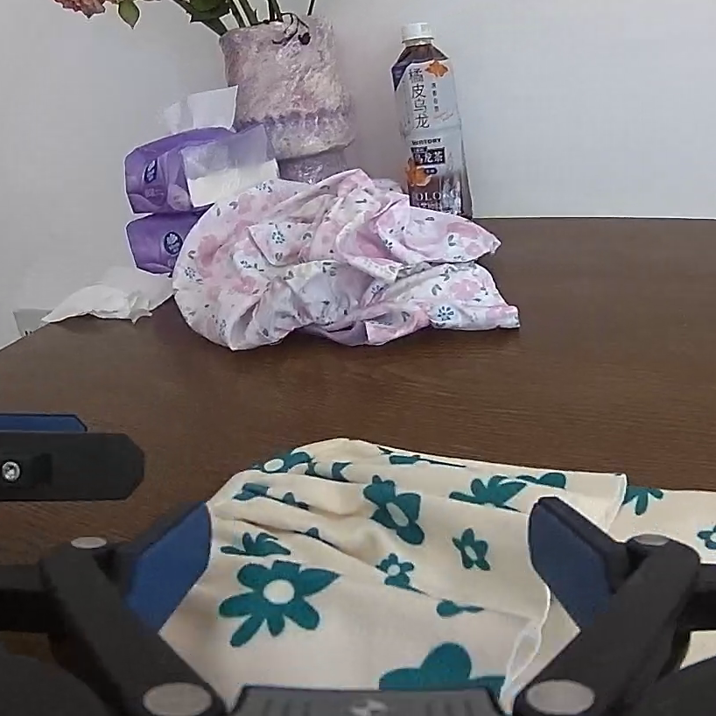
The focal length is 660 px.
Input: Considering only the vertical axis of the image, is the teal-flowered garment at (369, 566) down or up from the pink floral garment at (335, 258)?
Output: down
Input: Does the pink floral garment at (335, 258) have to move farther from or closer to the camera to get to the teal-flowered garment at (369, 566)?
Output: closer
